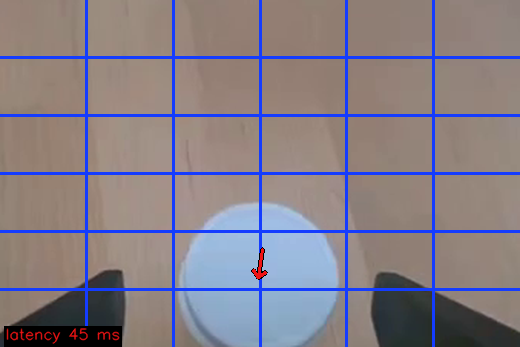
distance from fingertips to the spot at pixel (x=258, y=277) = 0.3 inches
